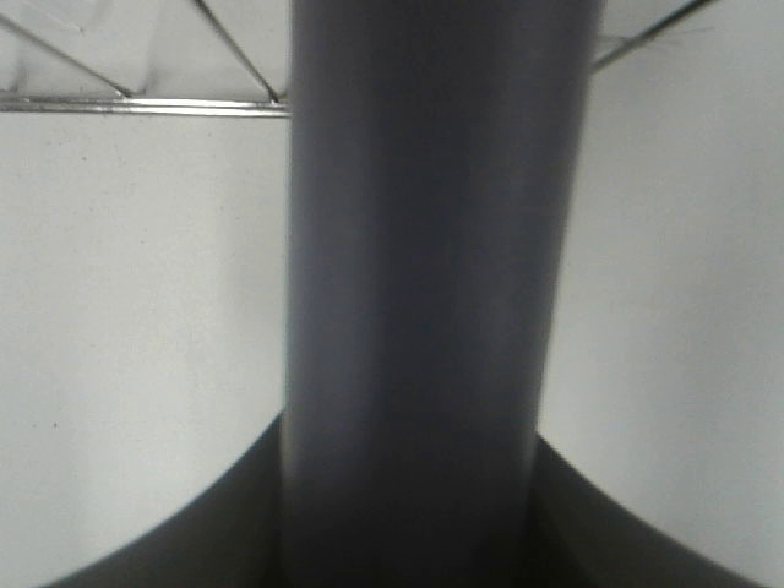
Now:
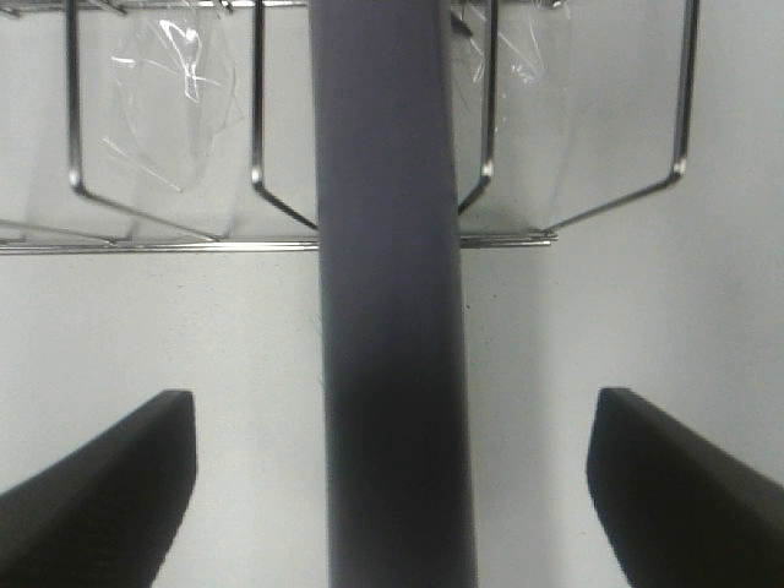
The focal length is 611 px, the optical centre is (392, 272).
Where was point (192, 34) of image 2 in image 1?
out of view
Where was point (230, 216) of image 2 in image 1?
[147, 67]
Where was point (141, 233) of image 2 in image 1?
[29, 84]
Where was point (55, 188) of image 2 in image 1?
out of view
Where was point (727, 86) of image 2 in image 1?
out of view
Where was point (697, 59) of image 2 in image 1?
out of view
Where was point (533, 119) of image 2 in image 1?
out of view
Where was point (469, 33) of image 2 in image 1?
out of view
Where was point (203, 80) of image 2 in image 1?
out of view
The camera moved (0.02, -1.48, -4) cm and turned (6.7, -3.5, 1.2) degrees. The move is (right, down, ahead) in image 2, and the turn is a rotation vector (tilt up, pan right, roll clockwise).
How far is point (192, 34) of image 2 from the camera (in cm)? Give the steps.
Same point in image 1: out of view, so can't triangulate
Depth ≈ 21.7 cm
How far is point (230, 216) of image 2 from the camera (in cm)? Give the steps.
Same point in image 1: (147, 67)
Lens distortion: small
With the camera's turn undone = (147, 67) rotated by (-6.7, 3.5, -1.2) degrees = (193, 152)
Shift in y = 152 − 216 = -64 px
Pixels from centre = 152 − 272 = -120 px
Depth = (focal length × move down − pixels from centre × move ahead) / shift = (611 × (-1.48) − (-120) × (-4)) / (-64) = (-904.28 − 480) / (-64) = -1384.28 / (-64) = 21.6 cm
